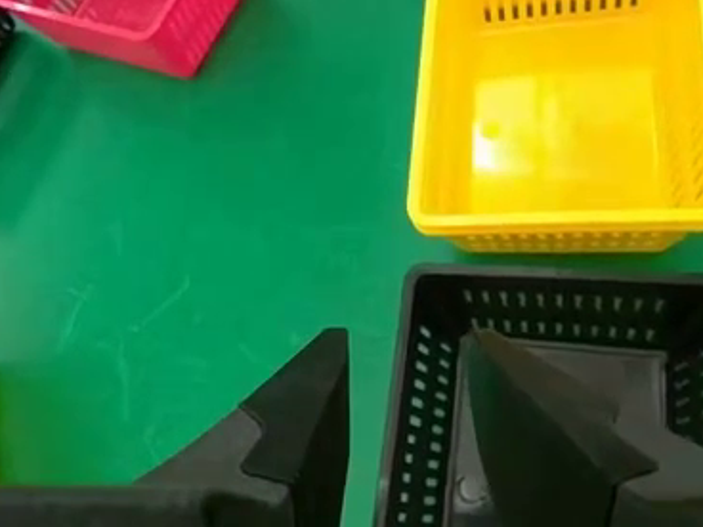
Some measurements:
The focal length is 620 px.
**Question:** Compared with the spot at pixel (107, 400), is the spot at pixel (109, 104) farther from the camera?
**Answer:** yes

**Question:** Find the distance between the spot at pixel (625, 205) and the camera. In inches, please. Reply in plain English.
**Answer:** Looks like 11 inches.

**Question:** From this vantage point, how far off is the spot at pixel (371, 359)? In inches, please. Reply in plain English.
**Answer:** Around 12 inches.

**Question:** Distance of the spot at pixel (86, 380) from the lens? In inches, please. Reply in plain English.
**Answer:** The depth is 13 inches.

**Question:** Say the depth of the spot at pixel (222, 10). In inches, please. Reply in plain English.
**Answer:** Approximately 15 inches.

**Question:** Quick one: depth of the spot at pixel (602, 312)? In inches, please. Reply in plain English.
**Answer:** Around 9 inches.

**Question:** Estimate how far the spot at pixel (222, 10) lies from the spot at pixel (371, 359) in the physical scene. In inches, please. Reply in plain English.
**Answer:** Best guess: 9 inches.

